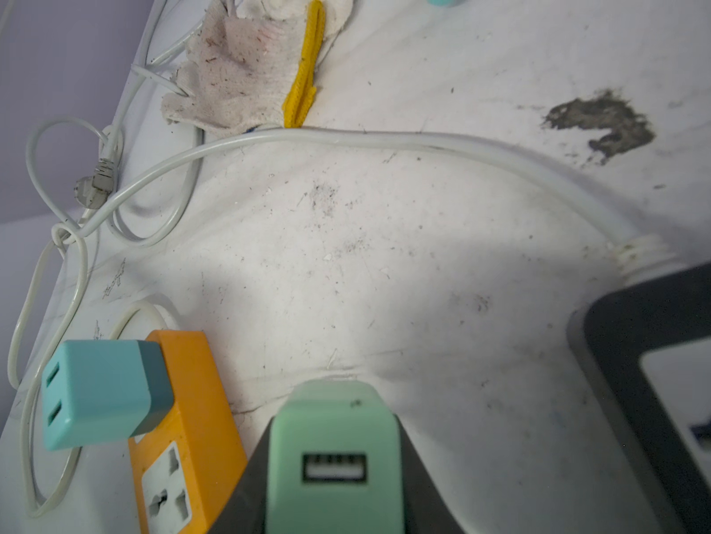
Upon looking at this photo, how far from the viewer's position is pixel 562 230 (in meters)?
0.115

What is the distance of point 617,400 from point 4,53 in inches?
23.94

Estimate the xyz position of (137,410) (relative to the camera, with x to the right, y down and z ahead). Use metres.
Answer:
(-0.105, 0.064, 0.137)

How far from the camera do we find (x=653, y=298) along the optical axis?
0.254ft

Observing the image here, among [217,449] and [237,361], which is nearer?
[217,449]

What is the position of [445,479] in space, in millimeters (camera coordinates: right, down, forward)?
(32, 73, 117)

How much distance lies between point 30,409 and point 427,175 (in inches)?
18.56

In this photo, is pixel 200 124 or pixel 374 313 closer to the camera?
pixel 374 313

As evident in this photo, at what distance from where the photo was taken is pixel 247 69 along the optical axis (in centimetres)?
21.4

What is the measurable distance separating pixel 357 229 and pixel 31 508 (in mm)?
394

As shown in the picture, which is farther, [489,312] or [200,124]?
[200,124]

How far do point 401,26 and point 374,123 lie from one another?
0.184 ft

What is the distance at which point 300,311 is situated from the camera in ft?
0.537

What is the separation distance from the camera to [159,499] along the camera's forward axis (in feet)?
0.472

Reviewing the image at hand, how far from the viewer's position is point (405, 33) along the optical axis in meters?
0.168

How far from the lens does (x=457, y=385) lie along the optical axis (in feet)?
0.397

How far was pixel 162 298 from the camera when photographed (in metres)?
0.233

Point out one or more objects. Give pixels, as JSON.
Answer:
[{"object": "green plug", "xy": [333, 430]}]
